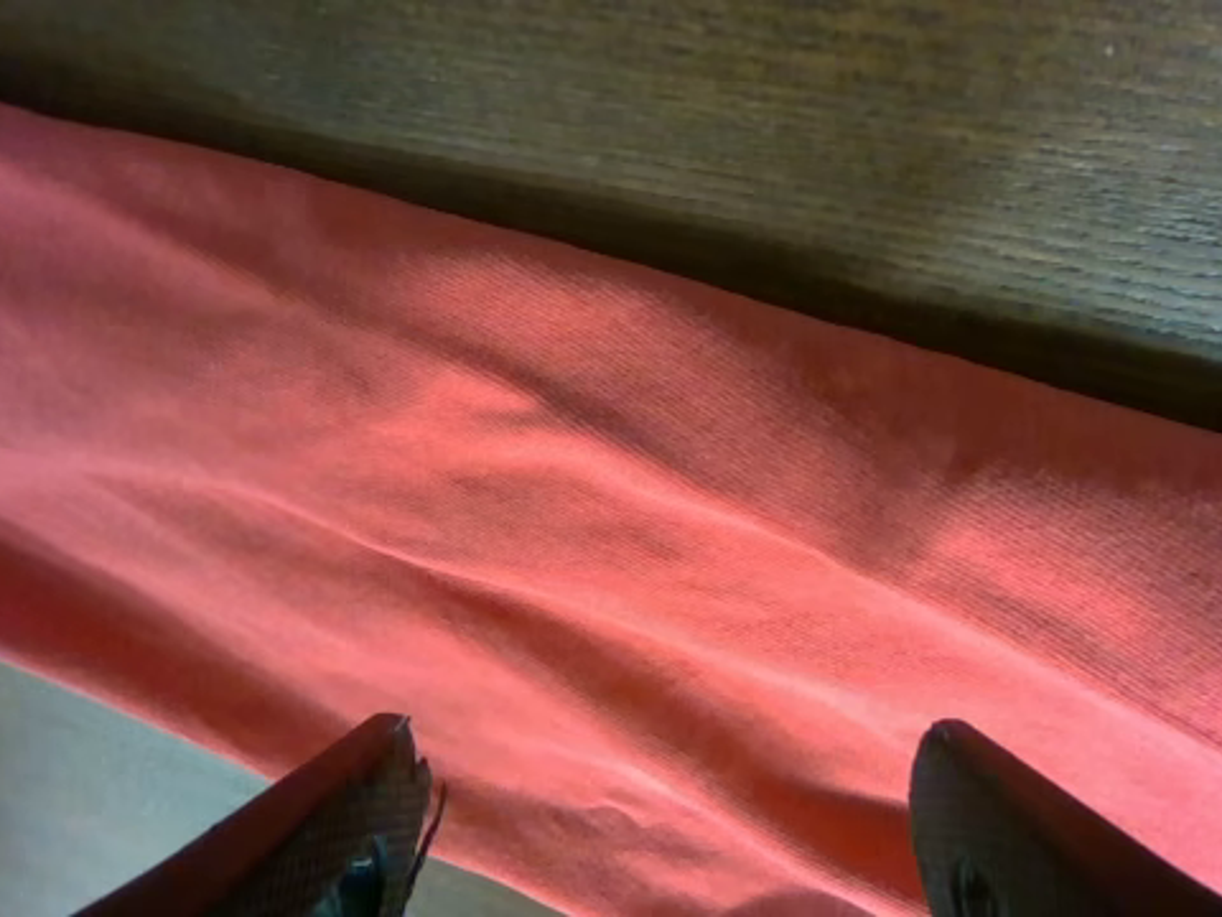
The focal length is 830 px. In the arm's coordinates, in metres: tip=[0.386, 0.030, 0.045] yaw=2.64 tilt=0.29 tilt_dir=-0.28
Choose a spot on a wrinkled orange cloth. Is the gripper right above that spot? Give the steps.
Wrinkled orange cloth: pixel (329, 457)
Where the gripper would land: (735, 567)
Gap right in the image ≈ -0.069 m
Gap up in the image ≈ 0.010 m
Image right, in the arm's axes = (cos(yaw), sin(yaw)) = (cos(2.64), sin(2.64)) = (-0.877, 0.481)
Image up, in the arm's axes = (-sin(yaw), cos(yaw)) = (-0.481, -0.877)
Move = gap right · image right + gap up · image up = -0.069 · (-0.877, 0.481) + 0.010 · (-0.481, -0.877) = (0.056, -0.042) m
New position = tip + move = (0.386, 0.030) + (0.056, -0.042) = (0.442, -0.012) m
Length of the move = √(0.056² + (-0.042)²) = 0.070 m
Lined up (within 0.02 m)? 0.070 ≥ 0.02, so no
